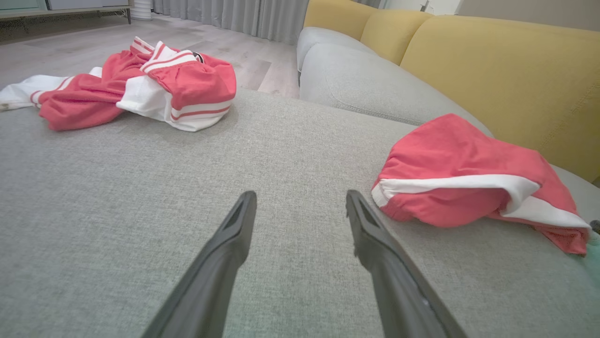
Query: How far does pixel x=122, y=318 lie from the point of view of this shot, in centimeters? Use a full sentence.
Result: Pixel x=122, y=318 lies at roughly 11.1 centimeters from the camera.
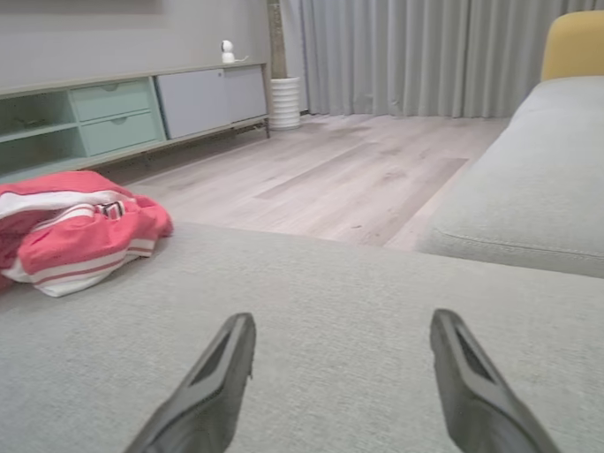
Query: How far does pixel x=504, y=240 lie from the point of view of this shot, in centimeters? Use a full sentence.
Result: Pixel x=504, y=240 lies at roughly 53.3 centimeters from the camera.
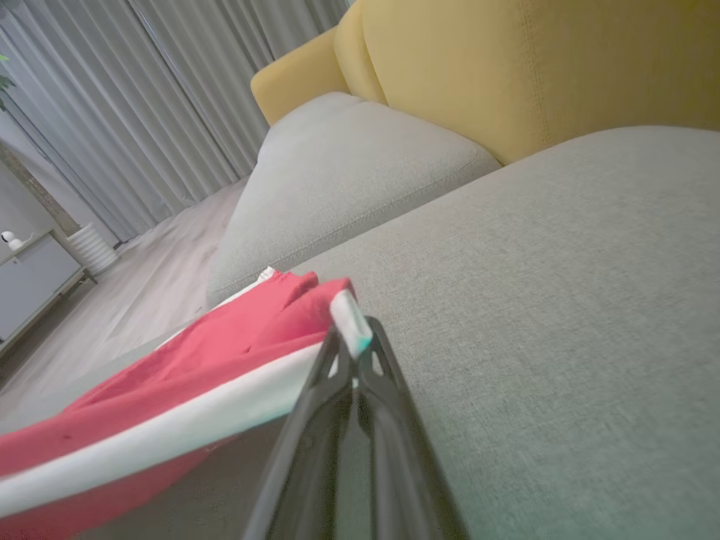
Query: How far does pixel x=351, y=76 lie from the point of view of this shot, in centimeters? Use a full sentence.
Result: Pixel x=351, y=76 lies at roughly 205.3 centimeters from the camera.
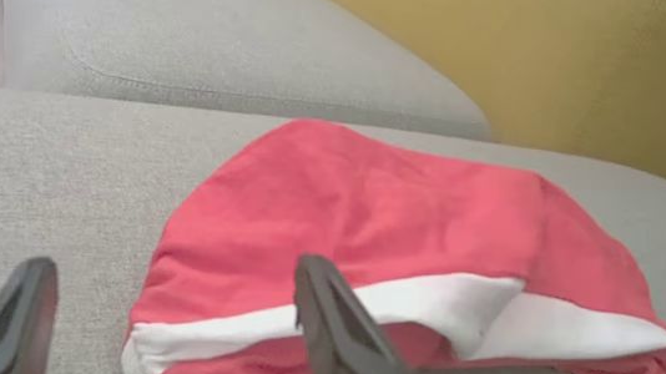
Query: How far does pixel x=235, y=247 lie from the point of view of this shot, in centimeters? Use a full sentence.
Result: Pixel x=235, y=247 lies at roughly 20.1 centimeters from the camera.
